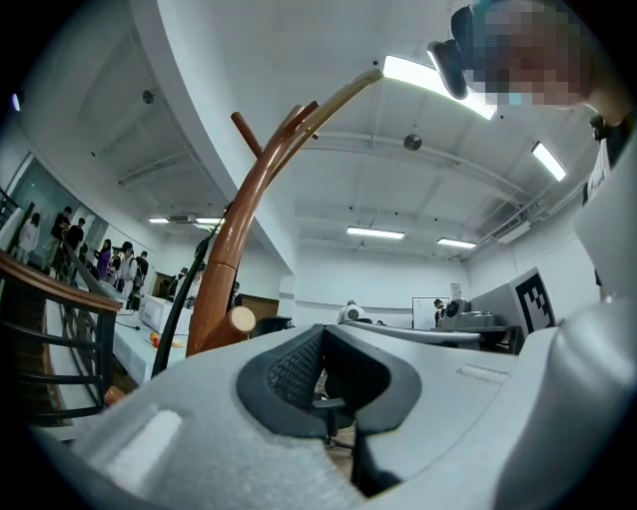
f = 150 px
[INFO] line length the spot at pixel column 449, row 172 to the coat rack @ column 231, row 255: 3.05 metres
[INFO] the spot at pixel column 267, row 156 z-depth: 0.21 metres
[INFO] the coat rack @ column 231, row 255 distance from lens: 0.15 metres
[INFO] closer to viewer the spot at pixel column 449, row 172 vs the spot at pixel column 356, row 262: the spot at pixel column 449, row 172
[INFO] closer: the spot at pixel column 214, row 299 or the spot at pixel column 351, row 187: the spot at pixel column 214, row 299
